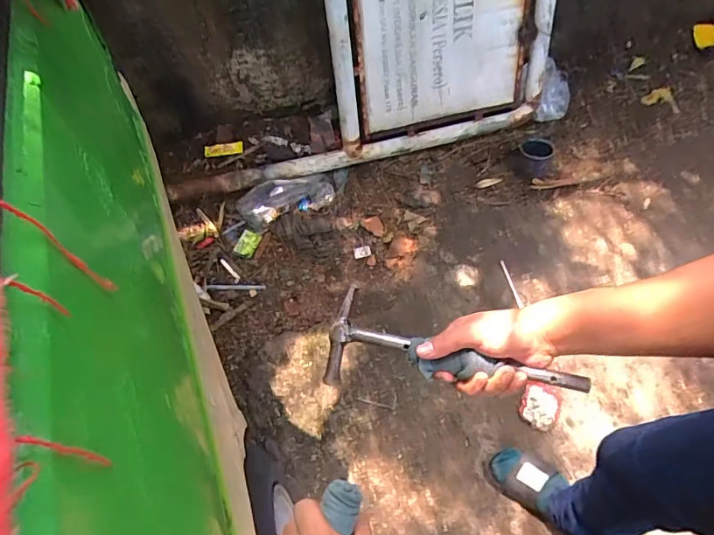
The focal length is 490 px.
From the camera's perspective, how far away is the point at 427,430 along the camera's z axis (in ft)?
3.76

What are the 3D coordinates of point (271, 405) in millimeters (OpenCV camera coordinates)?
(-209, 338, 1194)

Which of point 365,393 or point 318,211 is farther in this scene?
point 318,211

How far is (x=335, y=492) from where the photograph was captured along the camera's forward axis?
405mm

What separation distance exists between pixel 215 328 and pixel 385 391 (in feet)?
1.60

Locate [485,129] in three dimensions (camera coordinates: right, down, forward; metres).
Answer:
(0.411, -0.442, 1.562)

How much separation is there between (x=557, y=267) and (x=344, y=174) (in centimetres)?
68.9

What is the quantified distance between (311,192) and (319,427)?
27.21 inches

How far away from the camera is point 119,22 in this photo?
50.35 inches

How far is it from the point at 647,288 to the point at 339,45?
103.5 cm

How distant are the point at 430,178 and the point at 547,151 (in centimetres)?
35.1

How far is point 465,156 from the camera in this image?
154.9 cm

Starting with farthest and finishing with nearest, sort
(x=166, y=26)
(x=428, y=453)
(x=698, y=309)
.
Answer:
(x=166, y=26), (x=428, y=453), (x=698, y=309)

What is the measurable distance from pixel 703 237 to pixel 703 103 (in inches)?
22.18

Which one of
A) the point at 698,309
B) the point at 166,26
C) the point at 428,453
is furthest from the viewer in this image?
the point at 166,26

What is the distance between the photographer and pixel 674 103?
5.380 ft

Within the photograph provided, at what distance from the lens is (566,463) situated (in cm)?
110.2

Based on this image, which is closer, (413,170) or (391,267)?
(391,267)

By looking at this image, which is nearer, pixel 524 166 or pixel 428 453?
pixel 428 453

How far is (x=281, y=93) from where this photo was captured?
5.119 feet

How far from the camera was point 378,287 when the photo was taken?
1366mm

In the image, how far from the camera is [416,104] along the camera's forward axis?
4.903 ft

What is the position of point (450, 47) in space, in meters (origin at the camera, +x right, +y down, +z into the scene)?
(0.268, -0.633, 1.401)
